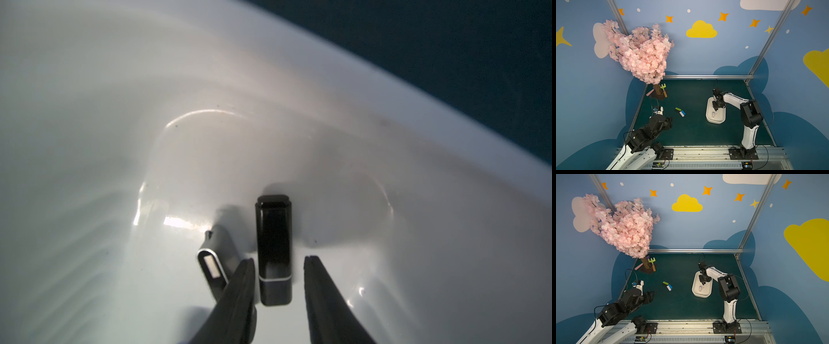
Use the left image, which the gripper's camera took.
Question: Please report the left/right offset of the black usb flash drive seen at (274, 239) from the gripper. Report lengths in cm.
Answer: 0.1 cm to the left

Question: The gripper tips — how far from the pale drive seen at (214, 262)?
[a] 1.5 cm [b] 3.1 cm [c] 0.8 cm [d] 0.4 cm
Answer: [b]

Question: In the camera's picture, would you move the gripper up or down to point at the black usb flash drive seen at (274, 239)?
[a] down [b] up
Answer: [b]

